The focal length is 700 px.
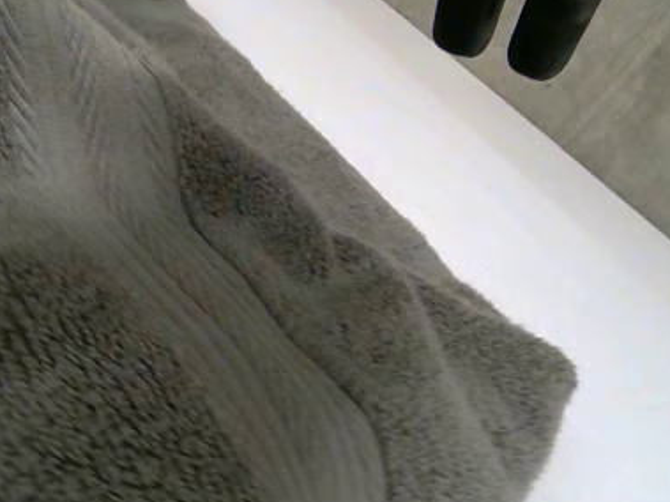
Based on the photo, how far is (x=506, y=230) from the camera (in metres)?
0.538

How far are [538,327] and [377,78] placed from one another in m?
0.264

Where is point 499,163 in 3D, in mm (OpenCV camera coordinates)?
(138, -75, 608)

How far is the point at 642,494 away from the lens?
41.0cm

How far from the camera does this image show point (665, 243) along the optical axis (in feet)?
2.102

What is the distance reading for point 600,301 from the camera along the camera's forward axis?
1.730ft

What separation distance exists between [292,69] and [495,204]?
0.191 metres

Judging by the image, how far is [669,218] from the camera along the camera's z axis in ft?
2.158

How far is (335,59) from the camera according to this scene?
0.598m

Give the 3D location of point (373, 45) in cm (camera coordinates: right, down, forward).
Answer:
(3.6, -19.5, 66.0)

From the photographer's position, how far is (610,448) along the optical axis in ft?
1.393

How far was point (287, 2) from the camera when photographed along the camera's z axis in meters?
0.627

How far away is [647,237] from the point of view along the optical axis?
0.634 metres

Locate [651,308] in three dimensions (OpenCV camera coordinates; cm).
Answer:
(23.4, 4.2, 54.9)
